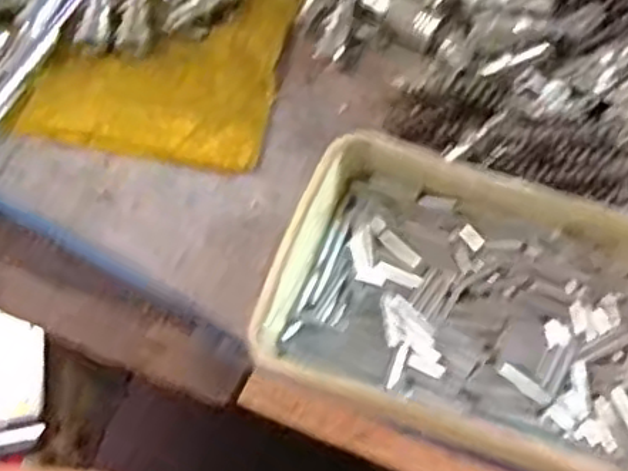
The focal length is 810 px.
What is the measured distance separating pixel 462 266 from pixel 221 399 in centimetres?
14.2

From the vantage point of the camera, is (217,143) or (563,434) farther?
(217,143)

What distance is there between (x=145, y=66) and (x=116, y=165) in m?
0.073

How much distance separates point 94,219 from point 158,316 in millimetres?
70

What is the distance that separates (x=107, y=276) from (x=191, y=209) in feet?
0.189

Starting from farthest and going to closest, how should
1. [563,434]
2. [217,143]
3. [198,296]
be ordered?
1. [217,143]
2. [198,296]
3. [563,434]

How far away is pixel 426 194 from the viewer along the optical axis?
1.456 feet

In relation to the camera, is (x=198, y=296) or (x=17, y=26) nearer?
(x=198, y=296)

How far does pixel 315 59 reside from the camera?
500 mm

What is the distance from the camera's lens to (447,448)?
389 mm

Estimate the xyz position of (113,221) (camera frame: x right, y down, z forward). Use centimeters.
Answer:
(-11.1, -0.8, 45.4)

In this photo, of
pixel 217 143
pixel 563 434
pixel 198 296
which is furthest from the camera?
pixel 217 143

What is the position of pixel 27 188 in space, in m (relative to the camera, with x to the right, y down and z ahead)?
(-0.163, -0.027, 0.468)

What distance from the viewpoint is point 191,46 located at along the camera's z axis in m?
0.511

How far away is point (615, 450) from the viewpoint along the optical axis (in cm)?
38.0

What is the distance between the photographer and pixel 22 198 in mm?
465

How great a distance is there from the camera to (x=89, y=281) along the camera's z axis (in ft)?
1.439

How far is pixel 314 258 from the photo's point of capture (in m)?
0.419

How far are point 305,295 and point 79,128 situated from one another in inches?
7.00

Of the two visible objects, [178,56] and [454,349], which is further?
[178,56]

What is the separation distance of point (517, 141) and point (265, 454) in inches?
15.85

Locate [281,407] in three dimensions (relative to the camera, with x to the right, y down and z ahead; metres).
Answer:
(-0.016, 0.085, 0.407)

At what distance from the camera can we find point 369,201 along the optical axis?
444 millimetres
